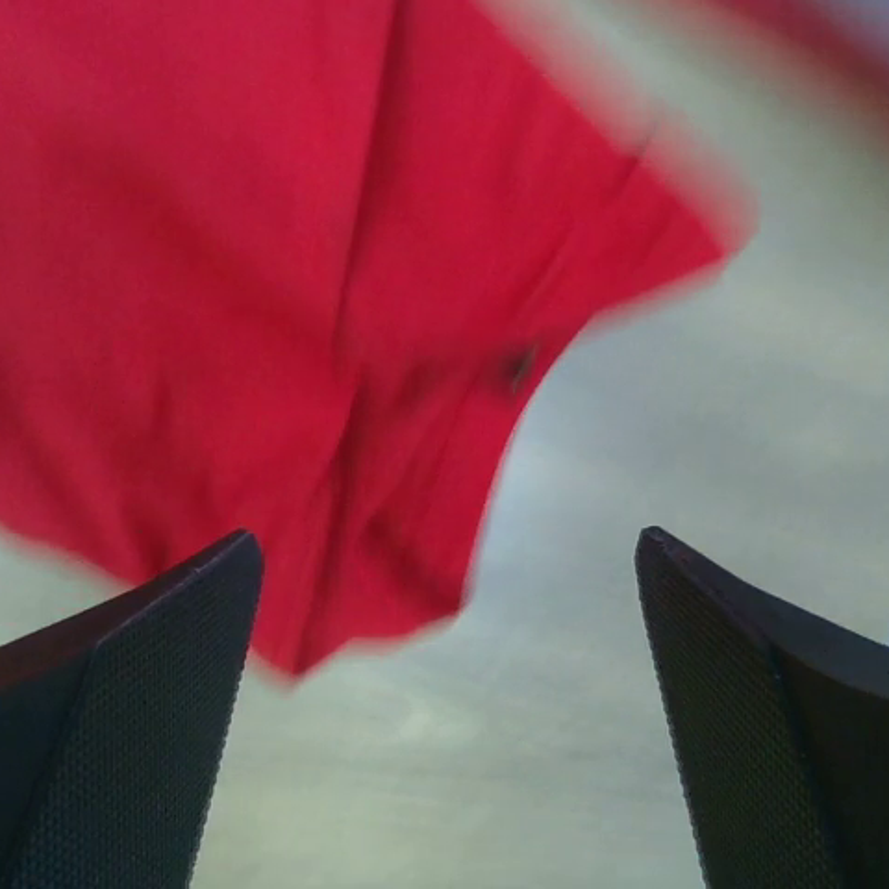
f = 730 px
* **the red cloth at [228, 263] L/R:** left
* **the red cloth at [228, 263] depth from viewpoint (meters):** 0.21
